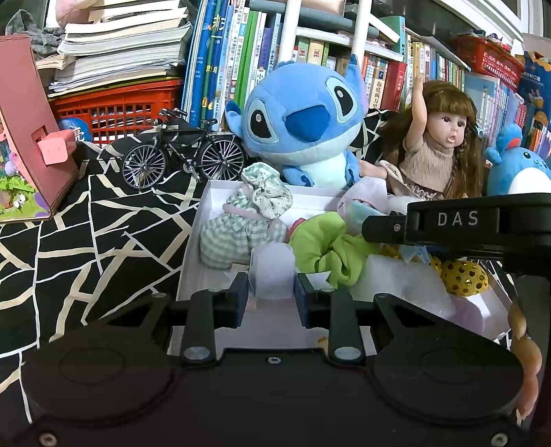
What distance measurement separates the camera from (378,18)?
36.0 centimetres

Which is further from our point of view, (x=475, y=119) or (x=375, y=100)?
(x=375, y=100)

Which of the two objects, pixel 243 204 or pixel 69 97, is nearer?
pixel 243 204

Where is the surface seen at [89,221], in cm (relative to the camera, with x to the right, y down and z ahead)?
(-20.7, 0.5, 23.3)

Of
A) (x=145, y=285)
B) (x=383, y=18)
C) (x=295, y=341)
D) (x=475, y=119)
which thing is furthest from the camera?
(x=383, y=18)

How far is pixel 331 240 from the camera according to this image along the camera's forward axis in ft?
0.651

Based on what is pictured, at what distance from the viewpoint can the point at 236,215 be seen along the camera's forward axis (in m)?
0.209

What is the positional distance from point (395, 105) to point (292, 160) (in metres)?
0.246

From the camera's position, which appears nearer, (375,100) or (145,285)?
(145,285)

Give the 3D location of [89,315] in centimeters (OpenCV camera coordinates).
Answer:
(-13.5, 7.3, 14.2)

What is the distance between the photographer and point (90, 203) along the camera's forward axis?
0.264m

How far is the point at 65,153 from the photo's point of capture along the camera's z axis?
0.737 feet

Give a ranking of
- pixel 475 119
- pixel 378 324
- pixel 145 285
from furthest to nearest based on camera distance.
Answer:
1. pixel 475 119
2. pixel 145 285
3. pixel 378 324

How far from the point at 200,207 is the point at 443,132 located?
0.350 metres

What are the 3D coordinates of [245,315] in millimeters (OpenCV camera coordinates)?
(-21, 71, 176)

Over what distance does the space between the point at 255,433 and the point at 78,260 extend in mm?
231

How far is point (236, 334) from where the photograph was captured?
0.162 m

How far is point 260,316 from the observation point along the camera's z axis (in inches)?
6.94

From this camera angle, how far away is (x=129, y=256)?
20.4cm

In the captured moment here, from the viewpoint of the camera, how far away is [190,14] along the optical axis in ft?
0.860

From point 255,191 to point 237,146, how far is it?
16.9cm

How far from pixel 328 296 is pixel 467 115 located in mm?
384

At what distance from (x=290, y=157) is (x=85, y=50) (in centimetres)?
32.6
